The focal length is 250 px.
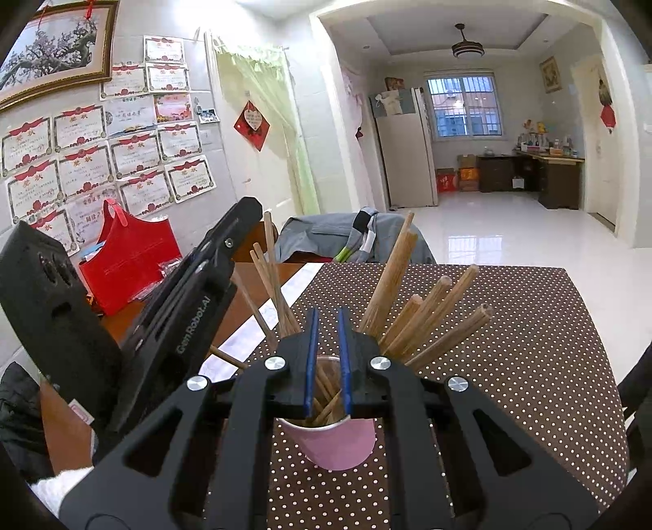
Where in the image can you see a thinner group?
(271, 269)

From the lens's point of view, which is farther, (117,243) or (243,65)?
(243,65)

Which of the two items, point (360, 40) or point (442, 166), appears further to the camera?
point (442, 166)

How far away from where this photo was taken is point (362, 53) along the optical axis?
2.917 metres

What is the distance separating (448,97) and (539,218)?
8.569 ft

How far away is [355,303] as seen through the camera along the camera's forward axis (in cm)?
46.3

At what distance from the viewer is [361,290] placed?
50.0 centimetres

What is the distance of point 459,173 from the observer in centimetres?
380.4

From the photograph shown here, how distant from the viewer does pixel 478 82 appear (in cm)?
305.3

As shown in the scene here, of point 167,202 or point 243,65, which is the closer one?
point 167,202

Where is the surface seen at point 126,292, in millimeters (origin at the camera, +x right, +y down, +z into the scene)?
(-697, 143, 663)

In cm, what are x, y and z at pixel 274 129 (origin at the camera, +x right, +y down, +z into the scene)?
(-44.7, -102.2, 190.8)

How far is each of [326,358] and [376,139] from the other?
349.8 cm

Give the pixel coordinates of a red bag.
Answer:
[131, 261]

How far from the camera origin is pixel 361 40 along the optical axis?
97.87 inches

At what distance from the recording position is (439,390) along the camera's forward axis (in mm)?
66

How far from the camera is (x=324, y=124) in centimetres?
203.6

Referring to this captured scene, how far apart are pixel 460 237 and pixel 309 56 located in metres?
2.277

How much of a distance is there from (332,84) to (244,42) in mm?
865

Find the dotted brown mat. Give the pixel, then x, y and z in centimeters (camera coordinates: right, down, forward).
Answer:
[530,347], at (28.9, 13.7, 25.2)
